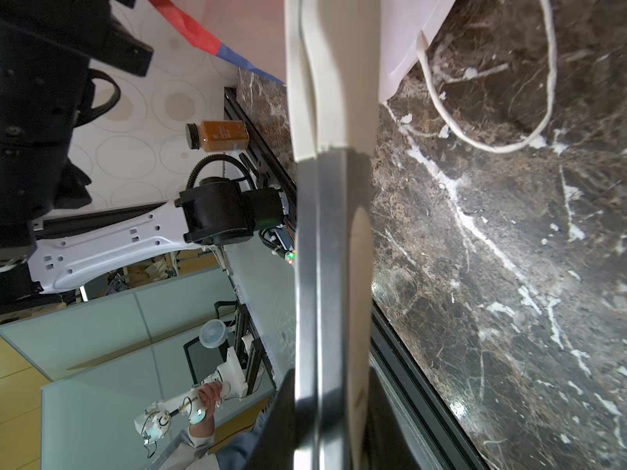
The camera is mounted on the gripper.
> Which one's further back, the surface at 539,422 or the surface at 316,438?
surface at 539,422
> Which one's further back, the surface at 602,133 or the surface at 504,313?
surface at 504,313
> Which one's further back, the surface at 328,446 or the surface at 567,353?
surface at 567,353
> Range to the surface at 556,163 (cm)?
14.8
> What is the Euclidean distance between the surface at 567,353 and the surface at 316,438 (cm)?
19.7
